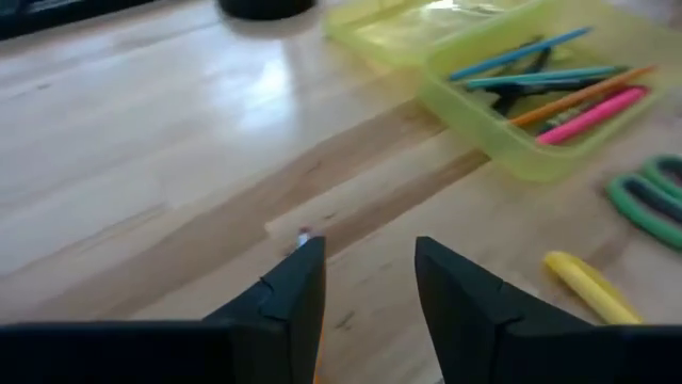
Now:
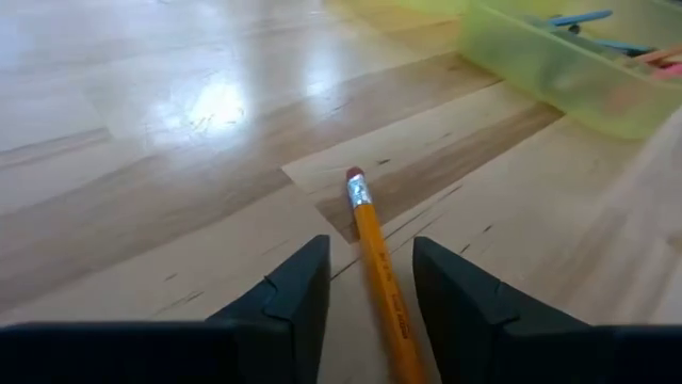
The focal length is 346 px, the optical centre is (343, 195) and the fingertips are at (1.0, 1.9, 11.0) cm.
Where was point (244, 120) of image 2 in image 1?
[248, 187]
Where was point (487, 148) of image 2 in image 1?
[409, 199]
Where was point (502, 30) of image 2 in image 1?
[442, 94]
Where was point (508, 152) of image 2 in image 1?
[426, 201]
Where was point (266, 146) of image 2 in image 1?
[258, 208]
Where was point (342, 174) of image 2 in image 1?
[297, 231]
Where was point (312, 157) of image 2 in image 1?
[285, 215]
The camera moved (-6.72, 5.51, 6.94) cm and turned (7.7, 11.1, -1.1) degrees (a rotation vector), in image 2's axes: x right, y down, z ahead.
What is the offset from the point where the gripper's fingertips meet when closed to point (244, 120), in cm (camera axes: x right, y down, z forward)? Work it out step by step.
Match in image 1: (248, 187)
Lens distortion: small
Without the rotation = (248, 187) rotated by (-7.7, -11.1, 1.1) degrees = (170, 232)
Shift in y = 232 - 120 = 112 px
Pixels from centre = 232 - 195 = 37 px
Depth = (focal length * move down - pixels from centre * move ahead) / shift = (346 * 5.51 - 37 * 6.94) / 112 = (1906.46 - 256.78) / 112 = 1649.68 / 112 = 14.7 cm
Right of the camera = (x - centre x) * depth / focal length = (244 - 343) * 14.7 / 346 = -4.2 cm
Down from the camera = (y - centre y) * depth / focal length = (120 - 195) * 14.7 / 346 = -3.2 cm
From the fingertips = (right, down, depth) - fingertips = (-4.2, -3.2, 14.7) - (1.0, 1.9, 11.0) = (-5.2, -5.1, 3.7) cm
Would closing now pinch that exact spot? no
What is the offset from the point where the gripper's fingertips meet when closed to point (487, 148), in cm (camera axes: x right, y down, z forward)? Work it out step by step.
Match in image 1: (409, 199)
Lens distortion: small
Without the rotation = (409, 199) rotated by (-7.7, -11.1, 1.1) degrees = (341, 246)
Shift in x = 341 - 487 = -146 px
Pixels from centre = 341 - 343 = -2 px
Depth = (focal length * move right - pixels from centre * move ahead) / shift = (346 * (-6.72) - (-2) * 6.94) / (-146) = (-2325.12 - (-13.88)) / (-146) = -2311.24 / (-146) = 15.8 cm
Right of the camera = (x - centre x) * depth / focal length = (487 - 343) * 15.8 / 346 = 6.6 cm
Down from the camera = (y - centre y) * depth / focal length = (148 - 195) * 15.8 / 346 = -2.1 cm
From the fingertips = (right, down, depth) - fingertips = (6.6, -2.1, 15.8) - (1.0, 1.9, 11.0) = (5.6, -4.0, 4.8) cm
Would closing now pinch that exact spot? no
